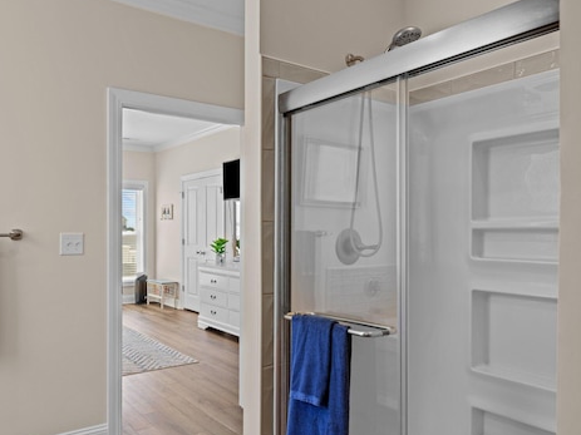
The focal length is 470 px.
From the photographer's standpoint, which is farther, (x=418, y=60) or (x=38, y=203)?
(x=38, y=203)

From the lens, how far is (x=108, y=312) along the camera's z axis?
2.61 meters

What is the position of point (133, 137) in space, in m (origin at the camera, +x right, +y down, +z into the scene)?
(-2.39, -1.22, 6.96)

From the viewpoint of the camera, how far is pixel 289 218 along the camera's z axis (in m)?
1.84

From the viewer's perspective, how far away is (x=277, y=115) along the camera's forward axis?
1.84m

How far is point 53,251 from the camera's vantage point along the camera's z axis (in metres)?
2.44

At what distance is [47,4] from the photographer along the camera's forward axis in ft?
7.94

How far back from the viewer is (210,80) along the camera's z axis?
302cm

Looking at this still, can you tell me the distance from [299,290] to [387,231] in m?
0.46

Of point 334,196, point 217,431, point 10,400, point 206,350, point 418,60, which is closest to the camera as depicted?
point 418,60

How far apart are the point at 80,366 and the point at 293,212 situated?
1.60 metres

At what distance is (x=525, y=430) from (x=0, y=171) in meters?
2.53

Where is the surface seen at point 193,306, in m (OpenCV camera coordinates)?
(-1.42, 1.30, 6.74)

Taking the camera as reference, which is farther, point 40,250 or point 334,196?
point 40,250

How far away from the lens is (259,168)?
1.82 metres

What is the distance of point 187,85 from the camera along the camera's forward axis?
2.91 meters

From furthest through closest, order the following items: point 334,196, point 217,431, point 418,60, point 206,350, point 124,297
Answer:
point 124,297 → point 206,350 → point 217,431 → point 334,196 → point 418,60

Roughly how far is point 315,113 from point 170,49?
1526 millimetres

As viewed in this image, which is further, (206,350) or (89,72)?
(206,350)

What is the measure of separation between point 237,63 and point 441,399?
2426mm

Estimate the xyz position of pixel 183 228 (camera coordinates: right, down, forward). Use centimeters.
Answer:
(-162, 17, 698)

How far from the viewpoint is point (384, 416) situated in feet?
5.12

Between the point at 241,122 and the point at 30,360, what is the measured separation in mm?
1928
